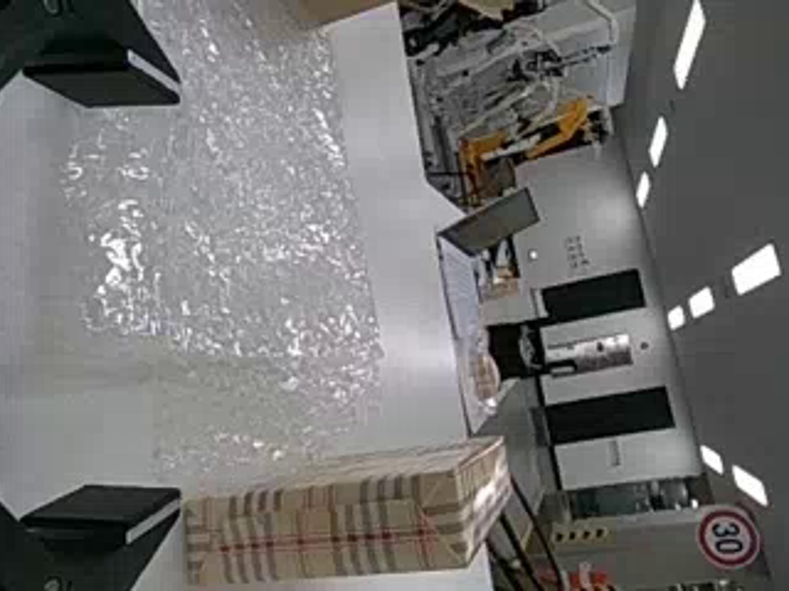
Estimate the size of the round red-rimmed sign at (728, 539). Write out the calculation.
Real span ≈ 43.2 cm
Edges: (708, 560), (748, 520)
Apparent span = sqrt((748 - 708)^2 + (560 - 520)^2) = 57 px
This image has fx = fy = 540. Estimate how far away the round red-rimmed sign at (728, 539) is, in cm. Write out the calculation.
Depth = focal length * real span / apparent span = 540 * 43.2 / 57 = 409.3 cm
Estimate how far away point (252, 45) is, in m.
0.32
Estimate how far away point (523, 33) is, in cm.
481.7
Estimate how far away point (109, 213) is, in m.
0.19
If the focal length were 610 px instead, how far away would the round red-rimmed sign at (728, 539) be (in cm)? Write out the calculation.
Depth = focal length * real span / apparent span = 610 * 43.2 / 57 = 462.3 cm
